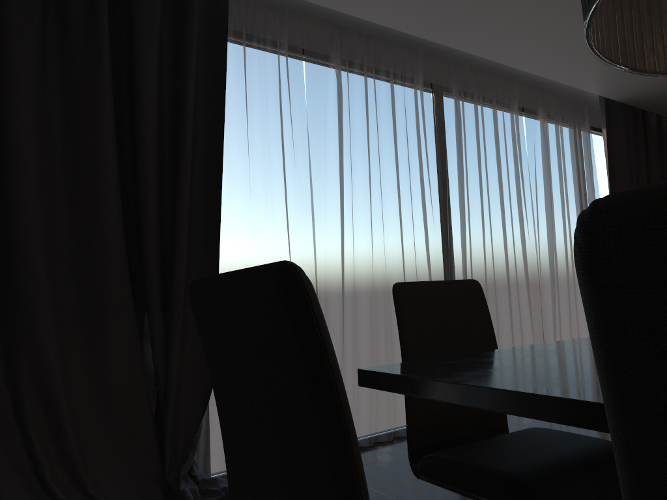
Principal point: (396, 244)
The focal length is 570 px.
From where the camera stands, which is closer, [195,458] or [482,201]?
[195,458]

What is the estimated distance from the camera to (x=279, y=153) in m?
3.31

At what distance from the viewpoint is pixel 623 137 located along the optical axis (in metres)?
5.20

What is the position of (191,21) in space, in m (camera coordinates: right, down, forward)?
(-1.02, -1.11, 2.85)

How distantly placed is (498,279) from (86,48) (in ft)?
10.4

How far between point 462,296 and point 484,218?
2656 millimetres

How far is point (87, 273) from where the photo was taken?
8.19 feet

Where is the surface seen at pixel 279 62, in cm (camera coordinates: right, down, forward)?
(-69, -107, 338)

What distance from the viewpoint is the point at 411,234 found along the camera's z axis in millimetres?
3939

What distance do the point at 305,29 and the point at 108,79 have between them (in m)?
1.37

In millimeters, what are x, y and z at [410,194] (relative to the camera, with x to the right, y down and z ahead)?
(98, -341, 3964)

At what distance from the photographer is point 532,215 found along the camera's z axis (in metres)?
4.85

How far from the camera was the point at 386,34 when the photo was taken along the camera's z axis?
3889 mm

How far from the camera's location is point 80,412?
2.43 meters

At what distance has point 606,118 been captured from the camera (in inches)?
204

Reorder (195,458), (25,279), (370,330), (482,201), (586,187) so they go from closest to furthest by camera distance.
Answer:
(25,279) < (195,458) < (370,330) < (482,201) < (586,187)

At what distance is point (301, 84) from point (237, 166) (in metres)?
0.71

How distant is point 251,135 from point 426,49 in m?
1.58

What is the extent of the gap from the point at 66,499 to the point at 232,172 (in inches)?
67.7

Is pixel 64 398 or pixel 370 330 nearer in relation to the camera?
pixel 64 398

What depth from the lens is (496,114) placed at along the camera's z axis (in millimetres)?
4641

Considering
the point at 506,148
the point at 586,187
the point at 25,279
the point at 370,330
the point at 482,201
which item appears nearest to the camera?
the point at 25,279

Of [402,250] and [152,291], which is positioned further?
[402,250]
